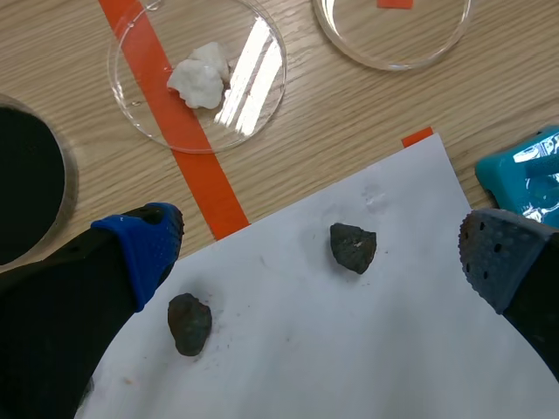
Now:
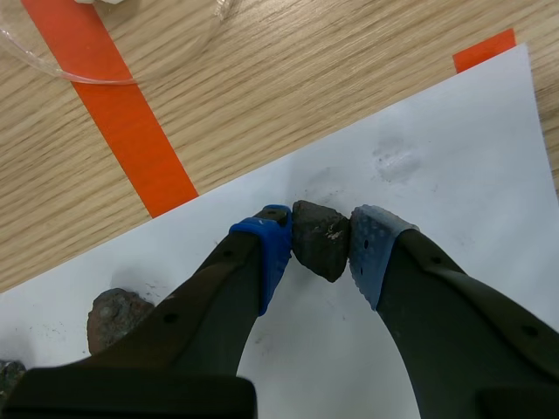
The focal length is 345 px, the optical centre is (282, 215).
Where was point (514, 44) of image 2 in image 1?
[433, 133]
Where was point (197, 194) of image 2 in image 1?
[249, 223]
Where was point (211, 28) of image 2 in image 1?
[263, 123]
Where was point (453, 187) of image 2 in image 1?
[413, 215]
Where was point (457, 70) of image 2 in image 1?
[404, 146]
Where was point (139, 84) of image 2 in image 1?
[215, 153]
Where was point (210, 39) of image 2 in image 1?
[261, 129]
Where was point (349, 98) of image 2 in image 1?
[345, 162]
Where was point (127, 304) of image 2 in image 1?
[195, 303]
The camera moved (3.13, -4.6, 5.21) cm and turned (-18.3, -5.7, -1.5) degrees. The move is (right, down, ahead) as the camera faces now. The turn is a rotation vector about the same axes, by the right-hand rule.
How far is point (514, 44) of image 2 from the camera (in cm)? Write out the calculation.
Match in image 1: (433, 133)
Lens distortion: small
Corrected for the turn = (433, 133) rotated by (18.3, 5.7, 1.5) degrees = (507, -1)
Disparity in y = -1 - 44 = -45 px
Pixels from centre = -1 - 215 = -216 px
Depth = (focal length * move down - pixels from centre * move ahead) / disparity = (345 * (-4.6) - (-216) * 5.21) / (-45) = (-1587 - (-1125.36)) / (-45) = -461.64 / (-45) = 10.3 cm
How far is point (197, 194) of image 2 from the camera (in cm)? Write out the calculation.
Match in image 1: (249, 223)
Lens distortion: small
Corrected for the turn = (249, 223) rotated by (18.3, 5.7, 1.5) degrees = (284, 109)
Disparity in x = 284 - 197 = 87 px
Pixels from centre = 284 - 282 = 2 px
Depth = (focal length * move right - pixels from centre * move ahead) / disparity = (345 * 3.13 - 2 * 5.21) / 87 = (1079.85 - 10.42) / 87 = 1069.43 / 87 = 12.3 cm
